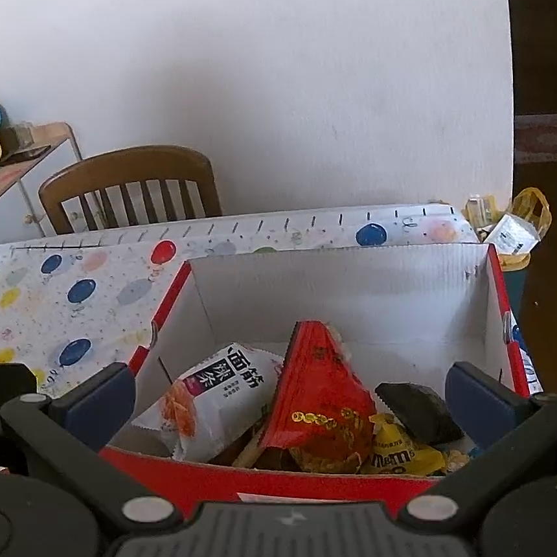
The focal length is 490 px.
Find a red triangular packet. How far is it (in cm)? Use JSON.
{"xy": [322, 390], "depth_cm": 30.2}
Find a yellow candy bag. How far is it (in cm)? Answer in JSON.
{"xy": [403, 454], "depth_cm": 29.5}
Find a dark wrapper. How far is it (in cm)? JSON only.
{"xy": [416, 403], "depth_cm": 32.1}
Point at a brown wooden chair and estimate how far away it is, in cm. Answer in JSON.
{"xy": [131, 189], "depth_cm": 109.9}
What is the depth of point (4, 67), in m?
1.25
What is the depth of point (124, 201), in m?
1.09
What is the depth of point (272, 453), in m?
0.28
